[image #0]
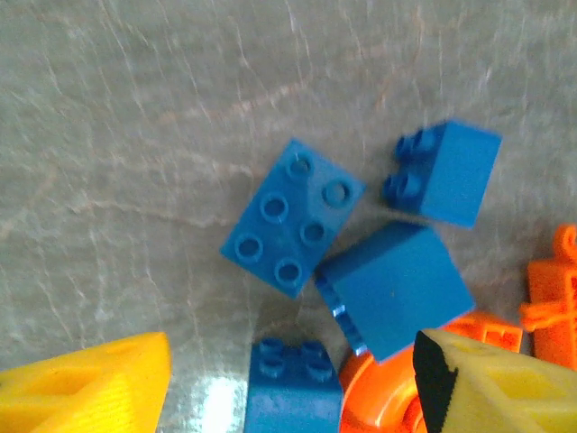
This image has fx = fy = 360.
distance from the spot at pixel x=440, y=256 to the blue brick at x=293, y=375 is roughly 2.5 inches
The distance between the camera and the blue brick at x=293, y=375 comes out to 4.8 inches.
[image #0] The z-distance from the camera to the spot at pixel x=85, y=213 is 5.5 inches.
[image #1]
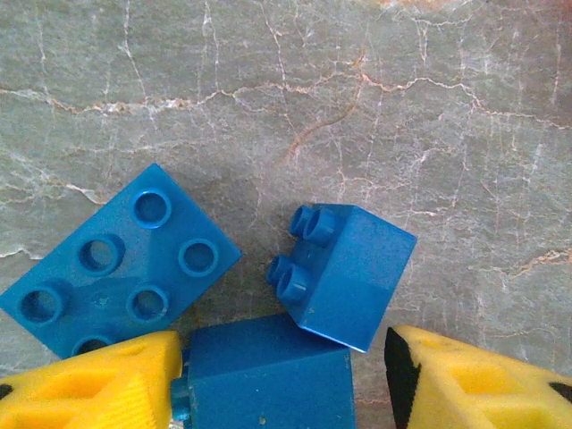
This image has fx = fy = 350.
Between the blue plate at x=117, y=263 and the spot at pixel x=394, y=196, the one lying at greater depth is the spot at pixel x=394, y=196.
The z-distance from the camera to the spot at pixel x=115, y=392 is 2.4 inches.
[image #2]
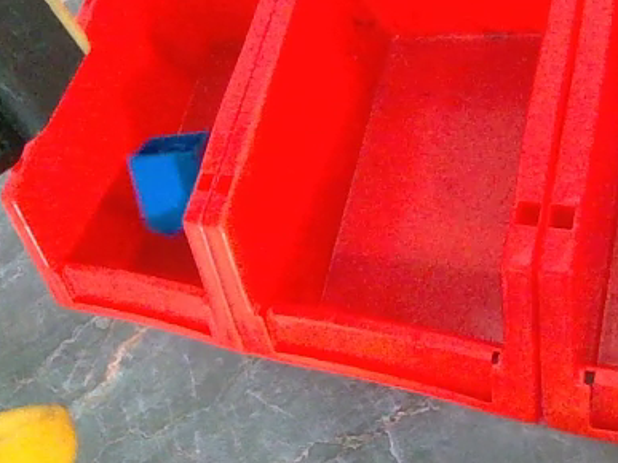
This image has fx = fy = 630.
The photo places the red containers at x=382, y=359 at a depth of 8.9 inches.
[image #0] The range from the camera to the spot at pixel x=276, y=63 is 5.5 inches.
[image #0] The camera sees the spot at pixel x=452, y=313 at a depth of 4.6 inches.
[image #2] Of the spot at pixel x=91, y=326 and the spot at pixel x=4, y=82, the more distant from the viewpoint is the spot at pixel x=91, y=326.
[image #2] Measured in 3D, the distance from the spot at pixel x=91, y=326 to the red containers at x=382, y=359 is 7.7 inches.
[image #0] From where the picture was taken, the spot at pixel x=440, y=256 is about 4.5 inches away.
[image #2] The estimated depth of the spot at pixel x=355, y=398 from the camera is 10.5 inches.
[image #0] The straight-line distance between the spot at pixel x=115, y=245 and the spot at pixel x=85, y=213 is 0.7 inches.
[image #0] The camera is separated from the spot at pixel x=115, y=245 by 5.5 inches.
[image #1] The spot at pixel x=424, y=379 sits 2.7 inches from the camera.
